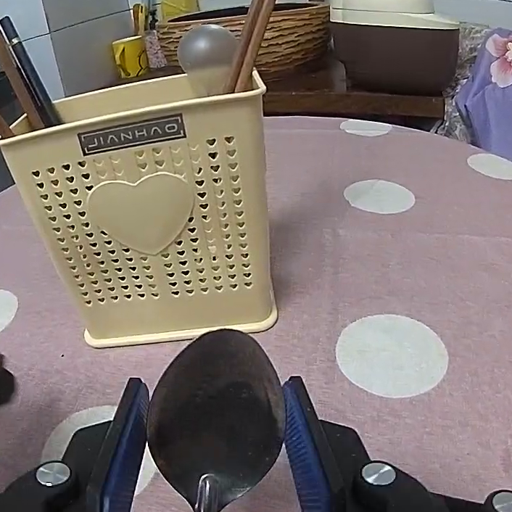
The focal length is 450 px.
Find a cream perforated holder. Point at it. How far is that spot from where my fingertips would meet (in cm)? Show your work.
Where the fingertips would meet: pixel (218, 399), depth ~ 12.9 cm
Cream perforated holder: pixel (143, 196), depth ~ 22.7 cm
Ahead = object depth - fingertip depth = 22.7 - 12.9 = 9.8 cm
Right of the fingertips ~ -3.8 cm
Down from the fingertips ~ -7.8 cm
Total distance = sqrt(ahead**2 + right**2 + down**2) = sqrt(9.8**2 + (-3.8)**2 + (-7.8)**2) = 13.1 cm
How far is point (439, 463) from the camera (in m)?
0.19
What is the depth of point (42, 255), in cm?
40.9
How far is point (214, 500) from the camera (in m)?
0.10
